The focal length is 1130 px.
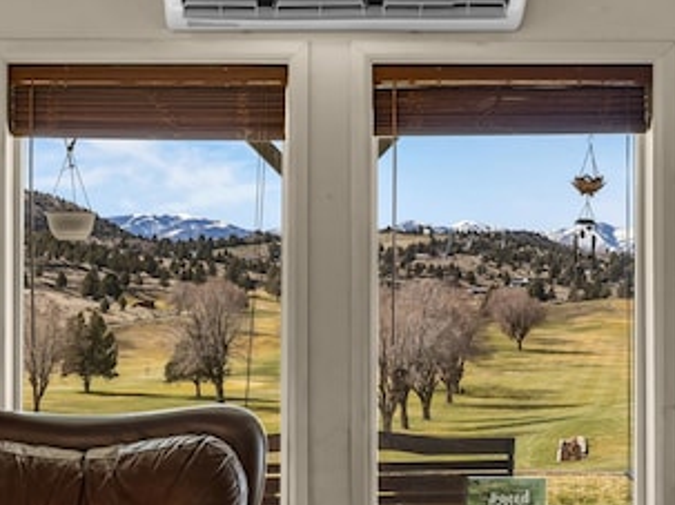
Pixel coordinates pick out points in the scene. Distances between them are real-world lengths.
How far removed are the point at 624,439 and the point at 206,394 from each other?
1.30 meters

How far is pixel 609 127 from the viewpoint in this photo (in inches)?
136

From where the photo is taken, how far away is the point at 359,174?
132 inches

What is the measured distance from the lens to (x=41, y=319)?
3.43 meters

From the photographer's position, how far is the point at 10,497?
9.02ft

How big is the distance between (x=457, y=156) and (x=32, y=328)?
1403 mm

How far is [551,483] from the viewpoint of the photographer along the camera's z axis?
348 cm

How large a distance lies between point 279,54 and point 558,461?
4.93 feet

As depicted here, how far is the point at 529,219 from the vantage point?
3506mm

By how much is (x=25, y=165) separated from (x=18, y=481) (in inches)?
42.3

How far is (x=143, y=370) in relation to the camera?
3474 mm

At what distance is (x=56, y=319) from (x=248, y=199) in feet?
2.27

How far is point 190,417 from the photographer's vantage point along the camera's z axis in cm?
299

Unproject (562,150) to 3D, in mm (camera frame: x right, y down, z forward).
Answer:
(689, -313, 3491)

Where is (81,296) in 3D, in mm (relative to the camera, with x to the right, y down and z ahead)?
(-788, 137, 3464)

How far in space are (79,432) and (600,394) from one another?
62.4 inches

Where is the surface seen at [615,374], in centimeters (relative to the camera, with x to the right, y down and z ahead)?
(86, 38, 349)

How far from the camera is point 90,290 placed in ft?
11.4
